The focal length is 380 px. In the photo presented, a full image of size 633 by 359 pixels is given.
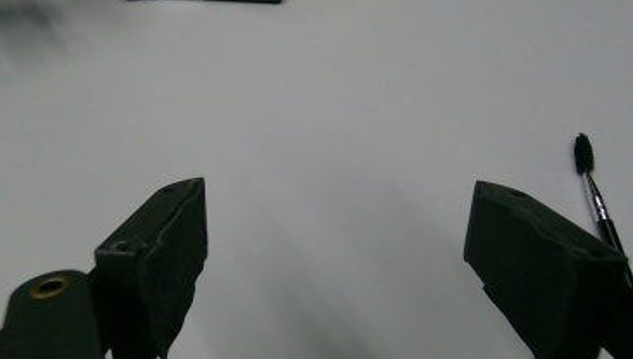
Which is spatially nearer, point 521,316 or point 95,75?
point 521,316

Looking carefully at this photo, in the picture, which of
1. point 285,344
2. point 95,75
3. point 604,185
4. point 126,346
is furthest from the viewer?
point 95,75

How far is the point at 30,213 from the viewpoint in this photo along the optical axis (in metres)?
0.191

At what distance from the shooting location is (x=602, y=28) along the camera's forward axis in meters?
0.273

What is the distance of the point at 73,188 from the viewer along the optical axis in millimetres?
201

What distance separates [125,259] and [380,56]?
23.8cm

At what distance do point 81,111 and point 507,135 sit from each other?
265 millimetres

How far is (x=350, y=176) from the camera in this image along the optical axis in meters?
0.197

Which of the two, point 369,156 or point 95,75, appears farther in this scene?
point 95,75

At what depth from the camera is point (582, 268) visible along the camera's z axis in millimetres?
66

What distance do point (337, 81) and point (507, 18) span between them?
0.150m

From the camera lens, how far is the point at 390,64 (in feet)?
0.845

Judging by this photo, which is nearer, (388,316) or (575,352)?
(575,352)

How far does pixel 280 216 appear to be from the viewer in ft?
0.603

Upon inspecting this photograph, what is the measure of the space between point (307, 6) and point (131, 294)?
30.3 cm

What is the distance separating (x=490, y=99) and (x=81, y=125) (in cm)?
25.7

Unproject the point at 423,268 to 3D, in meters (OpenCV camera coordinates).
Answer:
(0.046, 0.038, 0.163)

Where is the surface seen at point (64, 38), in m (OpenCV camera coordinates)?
(-0.213, -0.119, 0.304)

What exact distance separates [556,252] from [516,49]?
23.6cm

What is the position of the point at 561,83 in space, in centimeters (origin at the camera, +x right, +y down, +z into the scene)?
(15.1, -5.9, 23.6)

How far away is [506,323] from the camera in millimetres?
147

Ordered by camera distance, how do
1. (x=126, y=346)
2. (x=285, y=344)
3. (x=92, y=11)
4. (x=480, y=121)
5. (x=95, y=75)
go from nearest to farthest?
(x=126, y=346), (x=285, y=344), (x=480, y=121), (x=95, y=75), (x=92, y=11)

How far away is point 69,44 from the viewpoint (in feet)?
0.979
